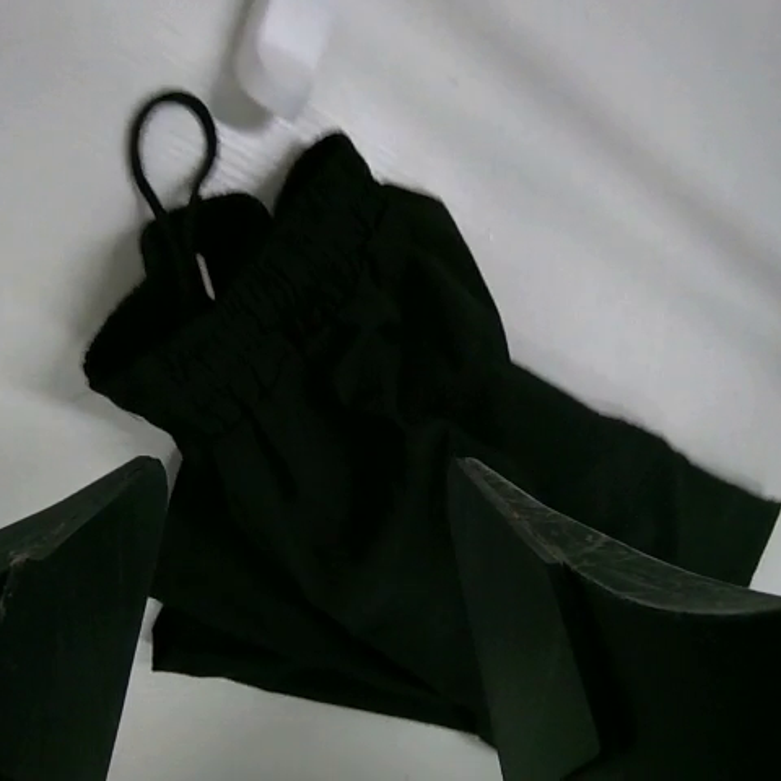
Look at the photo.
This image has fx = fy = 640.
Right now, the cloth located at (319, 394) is 0.138 metres from the gripper tips.
